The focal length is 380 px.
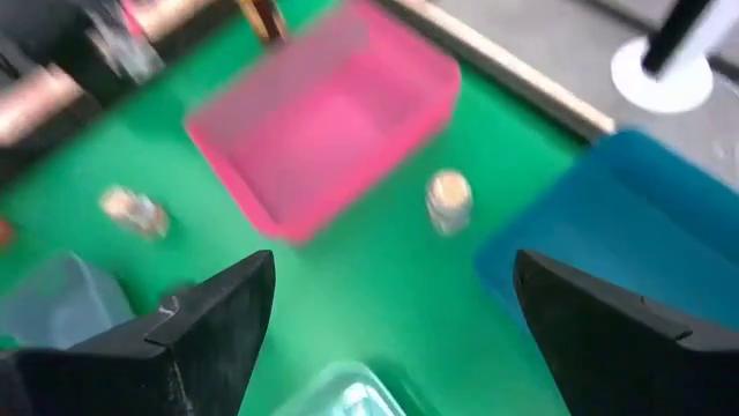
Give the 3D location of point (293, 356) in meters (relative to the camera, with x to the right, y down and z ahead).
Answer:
(-0.070, 0.143, 0.358)

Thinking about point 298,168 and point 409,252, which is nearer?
point 409,252

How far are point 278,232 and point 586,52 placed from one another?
5.144 feet

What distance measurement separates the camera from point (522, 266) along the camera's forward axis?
0.335 feet

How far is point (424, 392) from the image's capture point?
1.063 ft

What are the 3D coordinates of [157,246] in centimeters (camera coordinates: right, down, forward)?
(-24.7, 4.7, 44.1)

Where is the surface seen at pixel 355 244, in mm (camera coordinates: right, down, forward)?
(-13, 39, 392)

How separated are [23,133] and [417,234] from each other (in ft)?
1.957

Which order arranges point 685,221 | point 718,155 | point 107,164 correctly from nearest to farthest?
point 685,221 < point 107,164 < point 718,155

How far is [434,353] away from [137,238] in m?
0.368

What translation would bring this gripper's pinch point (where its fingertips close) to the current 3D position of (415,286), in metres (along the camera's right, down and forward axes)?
(0.035, 0.058, 0.253)

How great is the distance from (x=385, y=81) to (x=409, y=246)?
0.705 feet

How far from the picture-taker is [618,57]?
1.396 metres

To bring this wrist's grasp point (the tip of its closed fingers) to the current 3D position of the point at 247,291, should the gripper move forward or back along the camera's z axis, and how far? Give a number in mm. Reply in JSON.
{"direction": "back", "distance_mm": 23}

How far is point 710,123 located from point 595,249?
4.392 feet

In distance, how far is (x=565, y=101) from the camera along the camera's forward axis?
393 mm

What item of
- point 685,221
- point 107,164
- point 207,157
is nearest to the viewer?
point 685,221

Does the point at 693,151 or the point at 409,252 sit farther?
the point at 693,151

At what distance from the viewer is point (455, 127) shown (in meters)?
0.423

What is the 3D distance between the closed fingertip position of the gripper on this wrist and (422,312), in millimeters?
258

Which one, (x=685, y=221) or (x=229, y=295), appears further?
(x=685, y=221)

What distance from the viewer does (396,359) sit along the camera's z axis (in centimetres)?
33.9

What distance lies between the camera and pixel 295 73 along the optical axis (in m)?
0.461

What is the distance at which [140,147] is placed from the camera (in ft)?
1.684

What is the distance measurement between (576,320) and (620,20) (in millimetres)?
1855

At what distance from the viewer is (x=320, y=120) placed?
46.4 centimetres

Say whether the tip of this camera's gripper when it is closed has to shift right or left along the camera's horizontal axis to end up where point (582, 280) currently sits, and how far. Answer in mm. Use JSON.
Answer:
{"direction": "right", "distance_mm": 37}
